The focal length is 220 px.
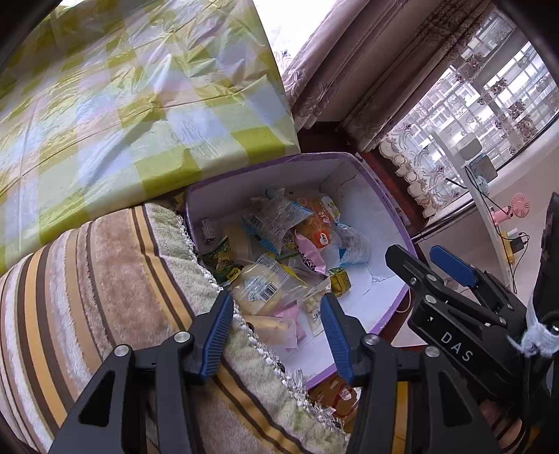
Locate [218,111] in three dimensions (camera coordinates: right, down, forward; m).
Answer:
(-0.071, -0.161, 0.226)

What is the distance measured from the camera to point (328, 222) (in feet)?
1.14

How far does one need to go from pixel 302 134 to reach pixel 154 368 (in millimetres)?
1497

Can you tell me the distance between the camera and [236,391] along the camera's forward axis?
8.9 centimetres

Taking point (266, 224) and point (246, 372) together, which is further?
point (266, 224)

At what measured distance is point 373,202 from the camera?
0.36m

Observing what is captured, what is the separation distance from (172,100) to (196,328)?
26.4 centimetres

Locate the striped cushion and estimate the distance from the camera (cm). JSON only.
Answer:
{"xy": [105, 279], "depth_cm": 8.6}

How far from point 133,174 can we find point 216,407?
187 mm

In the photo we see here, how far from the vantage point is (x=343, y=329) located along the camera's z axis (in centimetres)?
8.3

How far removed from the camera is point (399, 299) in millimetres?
263

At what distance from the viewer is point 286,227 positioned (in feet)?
0.96

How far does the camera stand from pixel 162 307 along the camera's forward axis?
96mm

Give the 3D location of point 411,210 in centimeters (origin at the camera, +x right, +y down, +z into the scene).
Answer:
(108.3, -25.0, 147.0)

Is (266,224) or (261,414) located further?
(266,224)

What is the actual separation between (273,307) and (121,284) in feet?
0.65

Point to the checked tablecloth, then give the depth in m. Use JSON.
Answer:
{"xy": [122, 105], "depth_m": 0.175}

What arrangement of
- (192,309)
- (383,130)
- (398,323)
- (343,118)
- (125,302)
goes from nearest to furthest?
(125,302) → (192,309) → (398,323) → (383,130) → (343,118)

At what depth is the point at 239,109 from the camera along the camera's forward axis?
0.24 meters
